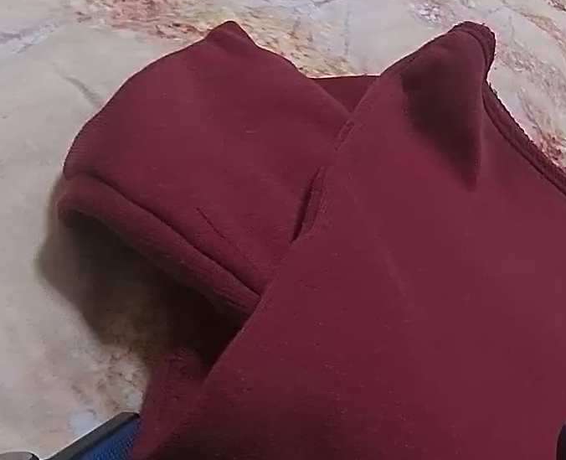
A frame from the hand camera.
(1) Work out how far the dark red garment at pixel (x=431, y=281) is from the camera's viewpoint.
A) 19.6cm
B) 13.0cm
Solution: A)
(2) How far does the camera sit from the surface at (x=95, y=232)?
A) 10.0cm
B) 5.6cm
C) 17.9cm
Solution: C)
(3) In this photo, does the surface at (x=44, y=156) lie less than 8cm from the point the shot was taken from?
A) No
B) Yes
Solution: A)
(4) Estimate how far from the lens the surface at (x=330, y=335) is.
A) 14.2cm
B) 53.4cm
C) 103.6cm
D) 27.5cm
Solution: A)
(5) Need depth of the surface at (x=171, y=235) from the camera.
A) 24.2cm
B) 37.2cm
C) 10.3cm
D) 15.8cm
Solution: D)
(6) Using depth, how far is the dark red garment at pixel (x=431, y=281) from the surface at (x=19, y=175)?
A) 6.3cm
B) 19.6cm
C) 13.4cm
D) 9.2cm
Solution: C)
